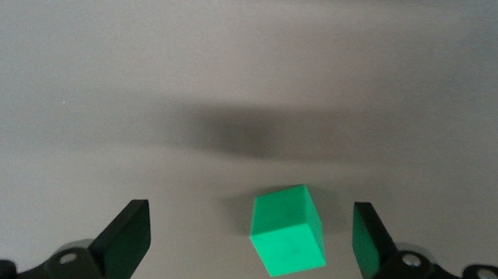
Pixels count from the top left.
The left/right displacement of the green cube relative to the tool tip is 1.7 centimetres to the right.
The green cube has a depth from the camera of 18.7 centimetres.
